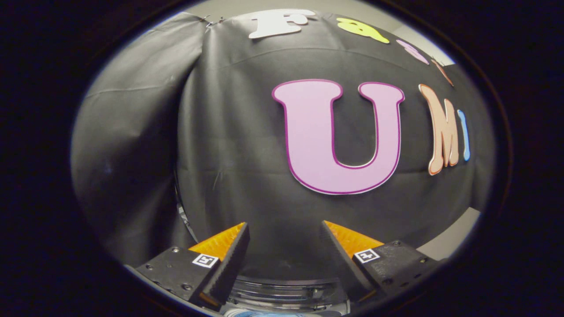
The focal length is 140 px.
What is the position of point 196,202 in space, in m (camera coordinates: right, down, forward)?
(-0.207, 0.102, 0.280)

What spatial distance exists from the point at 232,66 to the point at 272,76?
0.392 ft

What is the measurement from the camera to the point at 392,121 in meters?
0.245

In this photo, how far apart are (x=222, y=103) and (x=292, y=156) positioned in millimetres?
210

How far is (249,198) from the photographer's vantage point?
1.010ft

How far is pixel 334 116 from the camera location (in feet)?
0.893

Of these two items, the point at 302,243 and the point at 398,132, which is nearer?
the point at 398,132

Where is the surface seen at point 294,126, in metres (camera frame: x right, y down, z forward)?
(0.018, -0.088, 0.284)

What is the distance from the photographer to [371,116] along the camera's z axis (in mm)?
257

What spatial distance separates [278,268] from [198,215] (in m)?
0.279

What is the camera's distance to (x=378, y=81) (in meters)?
0.235

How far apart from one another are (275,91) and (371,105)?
0.217 meters

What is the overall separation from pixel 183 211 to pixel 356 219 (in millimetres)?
435

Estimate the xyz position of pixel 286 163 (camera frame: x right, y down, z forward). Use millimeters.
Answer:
(3, -2, 298)

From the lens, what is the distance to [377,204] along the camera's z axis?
28.1 cm

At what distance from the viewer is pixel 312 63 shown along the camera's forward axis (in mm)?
254

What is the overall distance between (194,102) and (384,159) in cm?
45.9

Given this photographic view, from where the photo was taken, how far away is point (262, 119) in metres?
0.290

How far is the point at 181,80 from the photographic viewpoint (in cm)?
23.1
